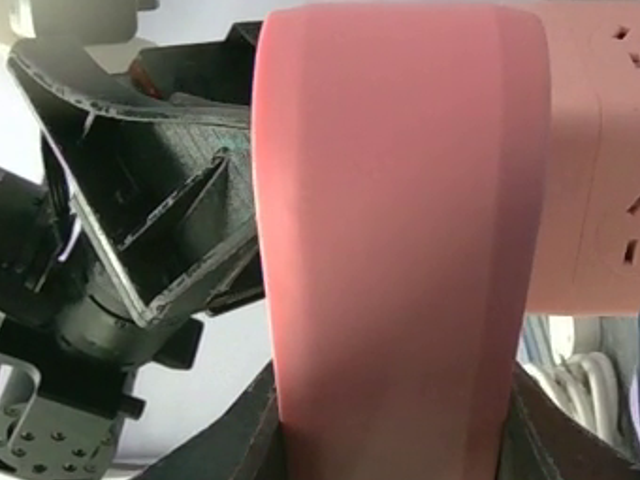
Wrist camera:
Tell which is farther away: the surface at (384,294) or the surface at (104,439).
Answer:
The surface at (104,439).
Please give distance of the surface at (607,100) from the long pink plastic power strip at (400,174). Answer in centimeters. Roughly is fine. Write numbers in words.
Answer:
Ten centimetres.
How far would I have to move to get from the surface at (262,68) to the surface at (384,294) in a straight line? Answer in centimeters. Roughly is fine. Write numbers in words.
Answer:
Three centimetres.
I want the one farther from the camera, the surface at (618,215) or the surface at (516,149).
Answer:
The surface at (618,215).
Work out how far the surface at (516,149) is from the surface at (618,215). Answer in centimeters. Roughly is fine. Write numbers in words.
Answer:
Eleven centimetres.
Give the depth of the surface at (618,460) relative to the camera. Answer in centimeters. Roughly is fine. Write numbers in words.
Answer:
Nine centimetres.
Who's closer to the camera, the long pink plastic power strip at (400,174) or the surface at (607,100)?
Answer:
The long pink plastic power strip at (400,174).
